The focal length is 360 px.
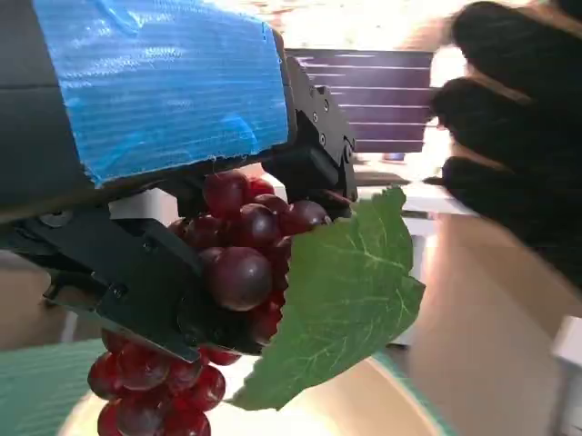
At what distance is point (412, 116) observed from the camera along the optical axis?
53.17 inches

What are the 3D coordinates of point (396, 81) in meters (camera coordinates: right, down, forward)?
(0.400, -0.520, 1.325)

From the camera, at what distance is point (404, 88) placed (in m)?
1.33

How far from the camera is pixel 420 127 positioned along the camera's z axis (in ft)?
4.44

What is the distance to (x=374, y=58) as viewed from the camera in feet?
4.32

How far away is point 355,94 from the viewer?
1.36 meters

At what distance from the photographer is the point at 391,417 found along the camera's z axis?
269 millimetres

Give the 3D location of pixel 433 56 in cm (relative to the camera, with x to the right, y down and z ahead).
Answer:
(52.4, -59.8, 129.2)

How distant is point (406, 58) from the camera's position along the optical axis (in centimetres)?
130.1

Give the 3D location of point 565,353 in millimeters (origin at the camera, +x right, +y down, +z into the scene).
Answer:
(492, 239, 631)

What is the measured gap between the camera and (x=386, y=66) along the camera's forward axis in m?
1.32

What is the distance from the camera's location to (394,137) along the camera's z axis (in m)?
1.38
